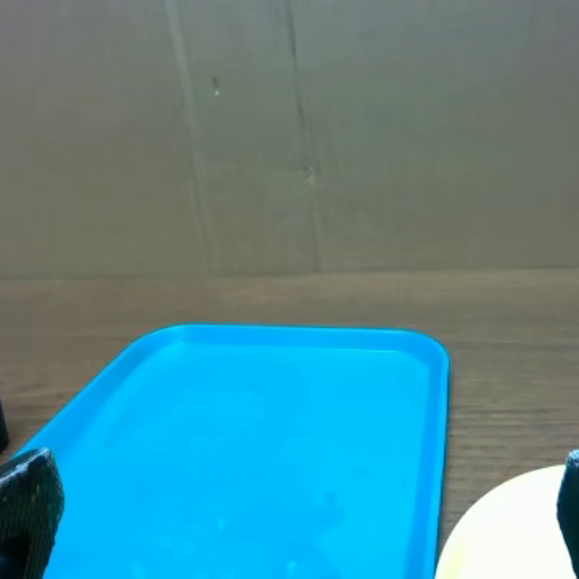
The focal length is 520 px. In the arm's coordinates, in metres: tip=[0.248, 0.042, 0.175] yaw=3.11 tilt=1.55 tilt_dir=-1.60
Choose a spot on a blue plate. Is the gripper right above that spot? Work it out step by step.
Blue plate: at (245, 443)
Going straight down, the gripper lands: below the image
Offset right in the image ≈ -0.069 m
Offset up in the image ≈ 0.219 m
Image right, in the arm's axes = (cos(yaw), sin(yaw)) = (cos(3.11), sin(3.11)) = (-1.000, 0.032)
Image up, in the arm's axes = (-sin(yaw), cos(yaw)) = (-0.032, -1.000)
Move = offset right × image right + offset up × image up = -0.069 × (-1.000, 0.032) + 0.219 × (-0.032, -1.000) = (0.062, -0.221) m
Target = tip + move = (0.248, 0.042) + (0.062, -0.221) = (0.310, -0.179) m
Length of the move = √(0.062² + (-0.221)²) = 0.230 m
Lined up (within 0.02 m)? 0.230 ≥ 0.02, so no
